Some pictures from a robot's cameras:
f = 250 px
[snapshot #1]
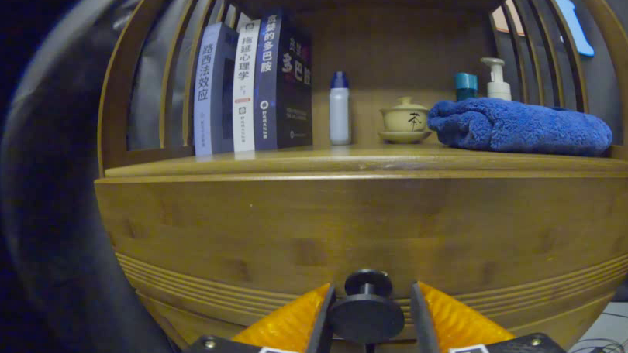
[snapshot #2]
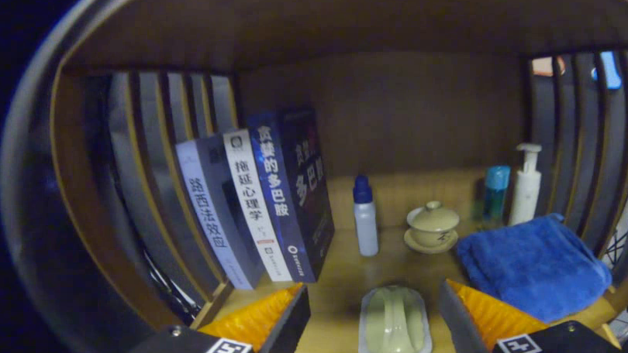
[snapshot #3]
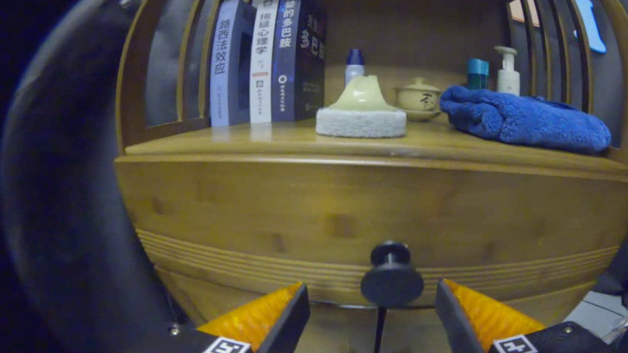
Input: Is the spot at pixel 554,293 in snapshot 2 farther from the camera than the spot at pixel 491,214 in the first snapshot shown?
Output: yes
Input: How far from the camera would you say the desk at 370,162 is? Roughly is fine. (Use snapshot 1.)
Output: 0.13 metres
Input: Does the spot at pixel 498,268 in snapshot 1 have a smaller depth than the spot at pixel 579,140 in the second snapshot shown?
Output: yes
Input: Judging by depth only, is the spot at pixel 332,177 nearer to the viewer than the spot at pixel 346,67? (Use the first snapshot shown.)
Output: yes
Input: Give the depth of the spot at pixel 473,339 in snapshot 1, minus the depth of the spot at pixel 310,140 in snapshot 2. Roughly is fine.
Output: -0.30 metres
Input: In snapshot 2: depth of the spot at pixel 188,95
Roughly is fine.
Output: 0.28 metres
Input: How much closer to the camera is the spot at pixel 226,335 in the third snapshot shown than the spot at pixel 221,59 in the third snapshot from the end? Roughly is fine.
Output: 0.25 metres
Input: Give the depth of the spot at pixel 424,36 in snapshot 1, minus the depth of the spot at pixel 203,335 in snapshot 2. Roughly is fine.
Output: 0.35 metres
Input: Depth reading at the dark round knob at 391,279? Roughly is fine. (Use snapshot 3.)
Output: 0.13 metres
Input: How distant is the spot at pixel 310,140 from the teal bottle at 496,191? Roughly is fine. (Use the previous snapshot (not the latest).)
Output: 0.31 metres
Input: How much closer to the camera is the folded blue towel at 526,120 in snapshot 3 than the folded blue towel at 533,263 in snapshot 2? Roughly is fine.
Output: 0.03 metres
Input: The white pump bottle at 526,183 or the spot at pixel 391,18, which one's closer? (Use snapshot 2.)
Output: the spot at pixel 391,18
